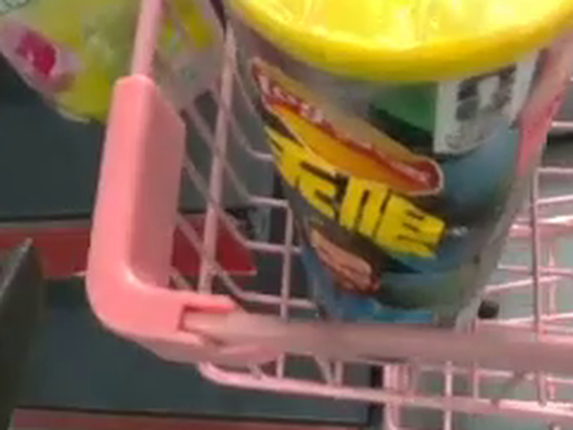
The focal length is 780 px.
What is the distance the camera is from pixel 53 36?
0.43 meters

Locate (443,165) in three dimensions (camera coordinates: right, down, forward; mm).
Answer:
(28, -9, 141)

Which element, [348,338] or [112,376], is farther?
[112,376]

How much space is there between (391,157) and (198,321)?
7.2 cm

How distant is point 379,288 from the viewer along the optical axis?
8.25 inches

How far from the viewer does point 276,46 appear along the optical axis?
0.380 ft

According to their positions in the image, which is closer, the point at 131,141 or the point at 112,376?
the point at 131,141

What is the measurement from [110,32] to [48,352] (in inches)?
21.75

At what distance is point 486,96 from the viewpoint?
118 mm

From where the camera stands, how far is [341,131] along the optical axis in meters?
0.14

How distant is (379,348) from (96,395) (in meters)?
0.72

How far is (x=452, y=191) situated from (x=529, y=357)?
5.3cm

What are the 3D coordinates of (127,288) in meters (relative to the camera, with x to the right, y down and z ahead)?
(-0.040, 0.019, 0.196)

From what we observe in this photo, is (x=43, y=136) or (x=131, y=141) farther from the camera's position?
(x=43, y=136)

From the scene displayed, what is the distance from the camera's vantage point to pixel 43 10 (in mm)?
422

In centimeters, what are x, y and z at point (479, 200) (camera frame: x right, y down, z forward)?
(3.9, -0.3, 15.9)

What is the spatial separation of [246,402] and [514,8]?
74.3cm

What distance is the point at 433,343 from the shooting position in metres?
0.18

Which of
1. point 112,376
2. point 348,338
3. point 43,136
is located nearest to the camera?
point 348,338

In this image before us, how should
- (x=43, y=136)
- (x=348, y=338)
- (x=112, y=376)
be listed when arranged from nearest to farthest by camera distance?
1. (x=348, y=338)
2. (x=43, y=136)
3. (x=112, y=376)

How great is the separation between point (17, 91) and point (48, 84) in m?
0.08

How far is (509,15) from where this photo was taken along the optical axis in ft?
0.34

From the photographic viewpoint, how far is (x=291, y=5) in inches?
4.22
